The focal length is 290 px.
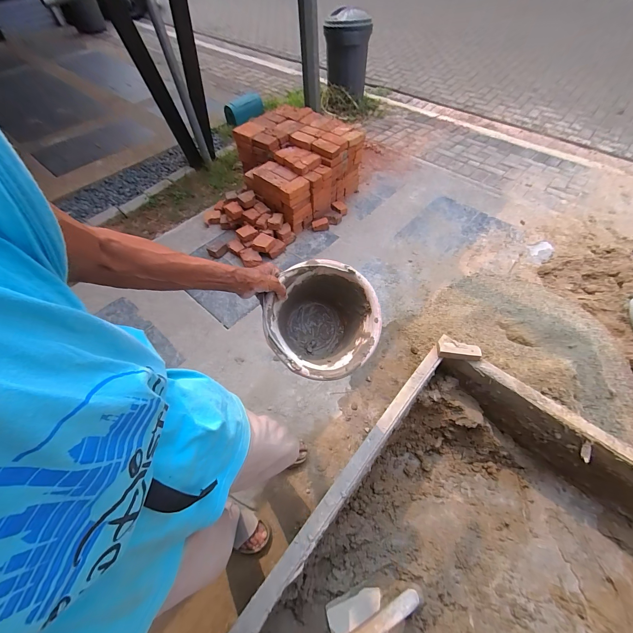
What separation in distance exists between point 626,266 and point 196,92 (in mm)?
2665

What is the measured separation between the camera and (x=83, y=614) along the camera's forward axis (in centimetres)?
27.1

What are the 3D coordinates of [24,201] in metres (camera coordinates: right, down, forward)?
(-0.167, -0.065, 0.164)

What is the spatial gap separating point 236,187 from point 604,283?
2.198 meters

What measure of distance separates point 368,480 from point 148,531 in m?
0.873

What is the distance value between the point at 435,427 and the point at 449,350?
0.312m

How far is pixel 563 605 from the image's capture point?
0.826 metres

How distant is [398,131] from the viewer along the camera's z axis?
2356mm

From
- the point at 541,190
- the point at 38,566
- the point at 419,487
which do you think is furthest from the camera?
the point at 541,190

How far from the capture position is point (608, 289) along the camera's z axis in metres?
1.346

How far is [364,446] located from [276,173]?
1.434 meters

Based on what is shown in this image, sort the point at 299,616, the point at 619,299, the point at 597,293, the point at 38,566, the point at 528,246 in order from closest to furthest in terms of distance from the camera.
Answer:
the point at 38,566, the point at 299,616, the point at 619,299, the point at 597,293, the point at 528,246

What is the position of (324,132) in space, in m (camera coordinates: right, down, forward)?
(0.046, -1.047, 1.641)

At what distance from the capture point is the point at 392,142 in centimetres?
225.5

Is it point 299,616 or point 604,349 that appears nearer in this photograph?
point 299,616

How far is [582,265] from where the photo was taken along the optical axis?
1.445m

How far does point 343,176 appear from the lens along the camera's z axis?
175.9cm

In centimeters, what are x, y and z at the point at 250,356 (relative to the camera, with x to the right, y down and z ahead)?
(-30.5, 18.6, 132.7)

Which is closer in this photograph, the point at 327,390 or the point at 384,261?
the point at 327,390

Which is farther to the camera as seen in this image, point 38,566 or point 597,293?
point 597,293

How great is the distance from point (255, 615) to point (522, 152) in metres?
2.971

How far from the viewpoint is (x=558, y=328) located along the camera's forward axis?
1.076 meters

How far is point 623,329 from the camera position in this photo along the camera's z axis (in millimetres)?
1160
